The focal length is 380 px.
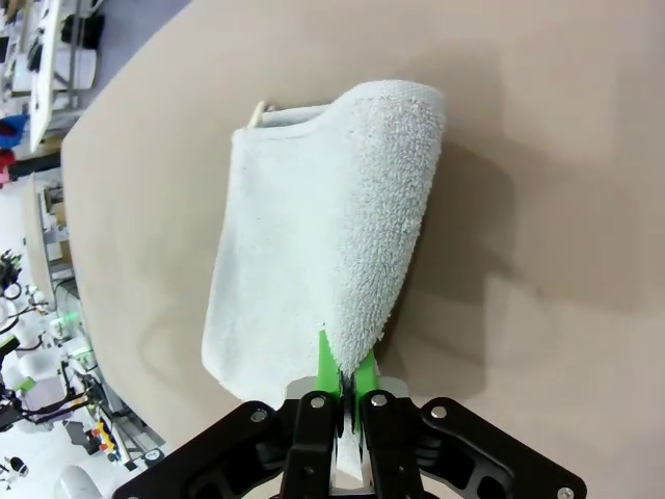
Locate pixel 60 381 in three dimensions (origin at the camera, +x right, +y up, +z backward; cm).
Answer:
(-165.2, -76.3, -177.7)

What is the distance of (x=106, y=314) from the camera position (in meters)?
0.62

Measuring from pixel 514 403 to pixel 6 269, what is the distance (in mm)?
2122

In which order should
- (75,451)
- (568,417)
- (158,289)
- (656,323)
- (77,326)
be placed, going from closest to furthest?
(656,323) < (568,417) < (158,289) < (77,326) < (75,451)

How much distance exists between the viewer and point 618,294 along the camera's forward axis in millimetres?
136

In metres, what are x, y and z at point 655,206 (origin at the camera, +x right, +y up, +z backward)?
(0.137, 0.021, -0.119)

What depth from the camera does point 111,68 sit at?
2.44 metres

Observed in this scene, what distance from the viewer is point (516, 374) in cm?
17.5

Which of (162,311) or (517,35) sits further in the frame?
(162,311)

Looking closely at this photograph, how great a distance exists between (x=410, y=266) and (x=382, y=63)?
0.11m

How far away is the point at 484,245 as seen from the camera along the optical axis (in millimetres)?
176

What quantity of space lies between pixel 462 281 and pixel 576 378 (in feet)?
0.26

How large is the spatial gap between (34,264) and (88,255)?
1618 millimetres

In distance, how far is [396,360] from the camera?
22.3 cm

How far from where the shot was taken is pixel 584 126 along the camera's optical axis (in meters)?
0.13

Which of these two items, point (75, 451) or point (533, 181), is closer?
point (533, 181)

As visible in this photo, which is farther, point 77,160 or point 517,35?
point 77,160

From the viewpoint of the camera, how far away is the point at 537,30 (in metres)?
0.13

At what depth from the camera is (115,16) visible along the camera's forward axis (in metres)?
2.32

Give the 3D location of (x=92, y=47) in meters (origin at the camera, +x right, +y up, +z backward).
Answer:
(-2.325, 1.998, -2.732)

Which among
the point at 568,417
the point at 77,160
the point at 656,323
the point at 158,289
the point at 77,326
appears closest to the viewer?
the point at 656,323

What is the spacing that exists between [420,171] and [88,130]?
0.63 metres

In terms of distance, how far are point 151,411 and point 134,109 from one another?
1.619ft
